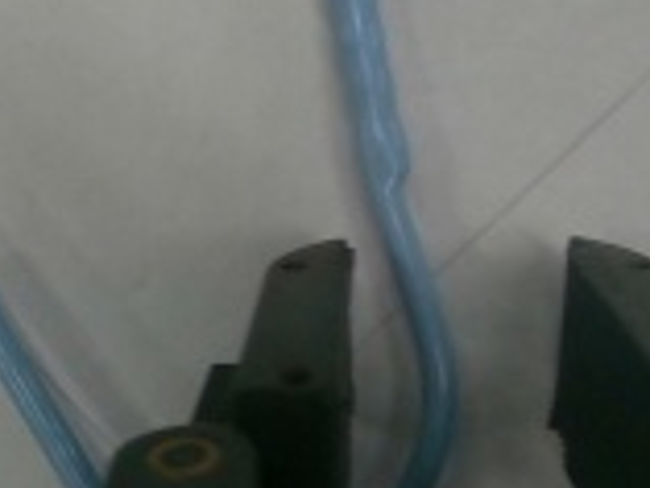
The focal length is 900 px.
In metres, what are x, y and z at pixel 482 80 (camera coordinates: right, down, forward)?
(0.020, -0.020, 0.111)

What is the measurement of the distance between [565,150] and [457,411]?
0.115ft

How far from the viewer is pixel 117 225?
11.7 centimetres

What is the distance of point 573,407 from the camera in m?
0.088

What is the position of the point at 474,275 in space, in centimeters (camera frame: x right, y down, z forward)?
(1.9, 0.4, 11.2)

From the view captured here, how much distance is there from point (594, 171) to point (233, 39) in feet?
0.157

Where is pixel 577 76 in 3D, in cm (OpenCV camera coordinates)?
(3.1, -2.1, 11.0)

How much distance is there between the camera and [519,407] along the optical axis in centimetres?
11.1

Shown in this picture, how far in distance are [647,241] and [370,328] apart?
0.036 metres

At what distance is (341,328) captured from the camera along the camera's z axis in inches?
3.17

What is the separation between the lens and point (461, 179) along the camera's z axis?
4.40 inches

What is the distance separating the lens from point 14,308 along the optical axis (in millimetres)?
118

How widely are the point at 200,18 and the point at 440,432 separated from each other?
6.0 cm

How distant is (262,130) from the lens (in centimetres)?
11.4

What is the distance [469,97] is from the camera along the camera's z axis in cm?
11.2

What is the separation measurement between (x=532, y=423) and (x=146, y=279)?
0.052 m

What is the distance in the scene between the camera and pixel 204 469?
6.8 cm
